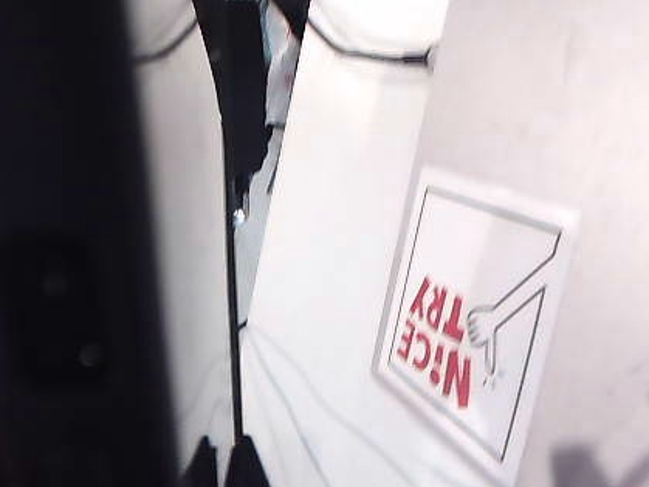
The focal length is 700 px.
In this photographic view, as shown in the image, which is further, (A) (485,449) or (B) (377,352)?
(B) (377,352)

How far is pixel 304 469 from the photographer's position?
381 mm

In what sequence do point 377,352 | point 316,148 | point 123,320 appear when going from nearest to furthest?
1. point 123,320
2. point 377,352
3. point 316,148

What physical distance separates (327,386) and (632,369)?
0.19m

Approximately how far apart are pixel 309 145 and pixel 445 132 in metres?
0.18

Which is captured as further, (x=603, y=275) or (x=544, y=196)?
(x=544, y=196)

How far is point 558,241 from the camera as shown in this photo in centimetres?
22.6

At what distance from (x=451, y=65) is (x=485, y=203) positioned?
6.4 centimetres

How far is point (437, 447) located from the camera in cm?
27.5

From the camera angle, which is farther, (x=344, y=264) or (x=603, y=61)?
(x=344, y=264)

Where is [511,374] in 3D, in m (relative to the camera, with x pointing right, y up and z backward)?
(0.061, -0.042, -0.240)

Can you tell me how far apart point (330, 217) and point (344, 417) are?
12.0 cm

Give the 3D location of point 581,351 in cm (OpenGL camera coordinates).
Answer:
(7.4, -3.1, -21.5)

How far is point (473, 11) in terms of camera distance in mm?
276

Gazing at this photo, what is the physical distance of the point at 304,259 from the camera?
1.447ft

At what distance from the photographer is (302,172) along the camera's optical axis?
46.2cm

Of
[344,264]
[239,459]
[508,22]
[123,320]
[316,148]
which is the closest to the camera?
[123,320]

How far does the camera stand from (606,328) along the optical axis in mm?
208

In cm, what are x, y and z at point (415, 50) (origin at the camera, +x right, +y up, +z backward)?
(4.5, 9.6, -34.9)

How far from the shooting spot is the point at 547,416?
0.23 m

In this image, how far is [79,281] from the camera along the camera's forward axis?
0.196ft

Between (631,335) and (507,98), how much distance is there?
0.09 metres

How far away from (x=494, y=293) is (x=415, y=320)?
5.0 cm
